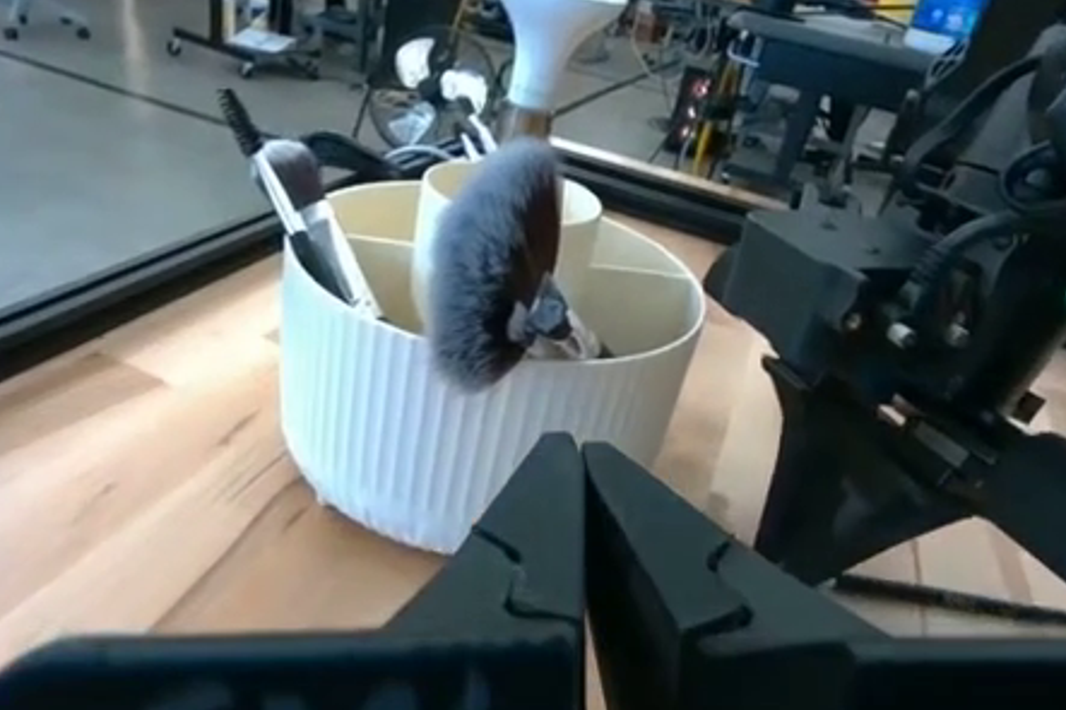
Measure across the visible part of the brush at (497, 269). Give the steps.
Physical size ≈ 4.8 cm
Opposite edges: (474, 176), (521, 360)
Size in pixels = √((521 − 474)² + (360 − 176)²) = 190 px
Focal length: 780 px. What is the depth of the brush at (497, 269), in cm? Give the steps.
Distance from the camera = focal length × physical size ÷ size in pixels = 780 × 4.8 ÷ 190 = 19.7 cm
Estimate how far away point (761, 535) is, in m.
0.279
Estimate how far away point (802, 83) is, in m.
0.866
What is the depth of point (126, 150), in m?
2.813
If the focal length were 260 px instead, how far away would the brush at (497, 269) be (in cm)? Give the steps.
Distance from the camera = focal length × physical size ÷ size in pixels = 260 × 4.8 ÷ 190 = 6.6 cm
